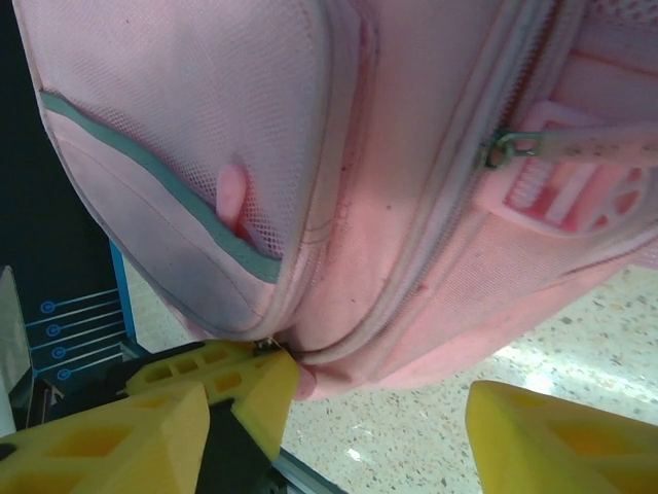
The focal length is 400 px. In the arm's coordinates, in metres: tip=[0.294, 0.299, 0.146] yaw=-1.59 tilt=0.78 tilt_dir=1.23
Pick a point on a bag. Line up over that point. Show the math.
Bag: pixel (275, 143)
Where the gripper would land: (463, 319)
Offset right in the image: about -0.036 m
Offset up in the image: about 0.059 m
Image right, in the arm's axes = (cos(yaw), sin(yaw)) = (cos(-1.59), sin(-1.59)) = (-0.019, -1.000)
Image up, in the arm's axes = (-sin(yaw), cos(yaw)) = (1.000, -0.019)
Move = offset right * image right + offset up * image up = -0.036 * (-0.019, -1.000) + 0.059 * (1.000, -0.019) = (0.060, 0.035) m
Goal = tip + move = (0.294, 0.299) + (0.060, 0.035) = (0.354, 0.334) m
Distance to move = sqrt(0.060^2 + 0.035^2) = 0.069 m
Lined up to begin with (within 0.02 m)? 0.069 >= 0.02, so no
